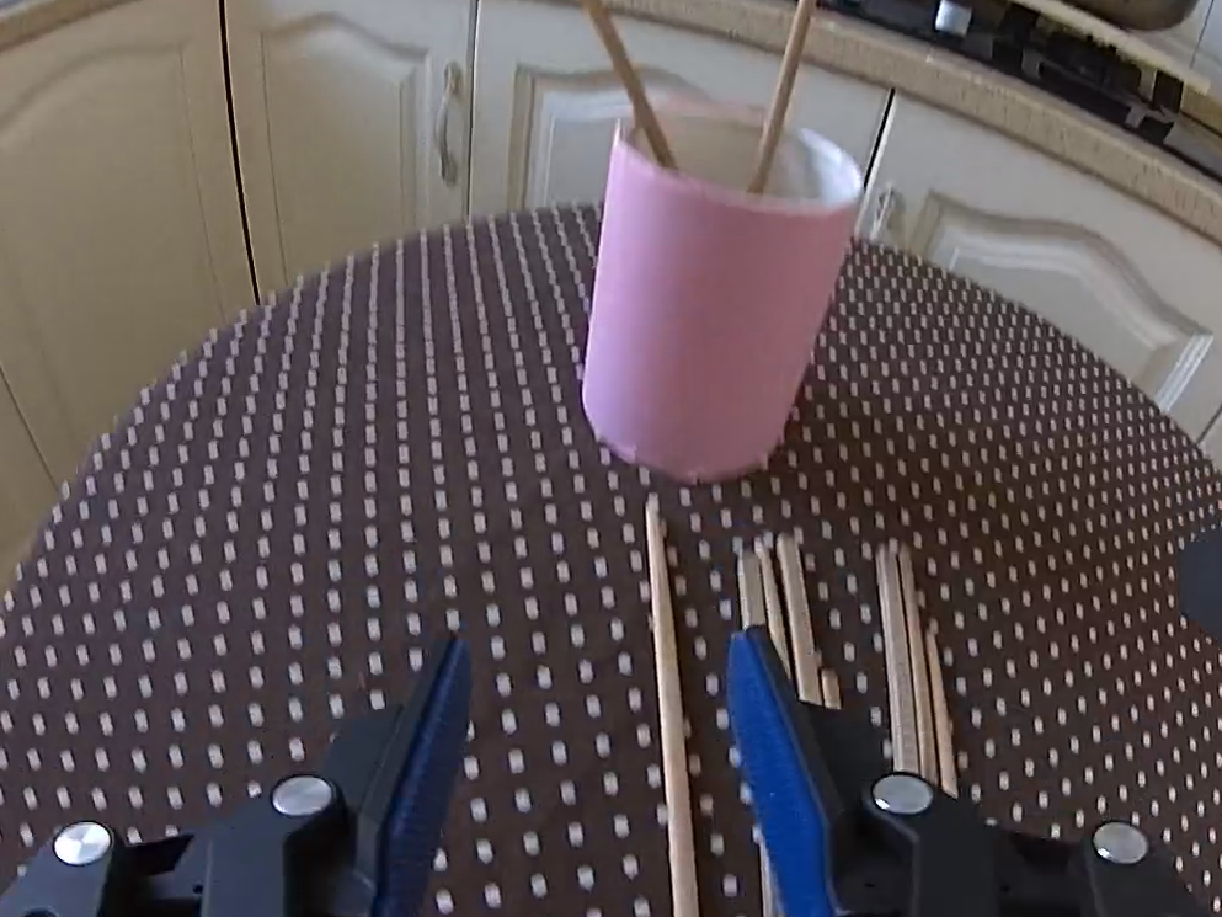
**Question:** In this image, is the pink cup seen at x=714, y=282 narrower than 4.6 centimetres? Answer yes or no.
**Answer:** No.

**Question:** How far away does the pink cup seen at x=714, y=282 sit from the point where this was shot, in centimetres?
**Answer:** 21.7

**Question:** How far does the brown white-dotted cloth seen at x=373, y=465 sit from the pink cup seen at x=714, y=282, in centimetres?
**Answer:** 13.2

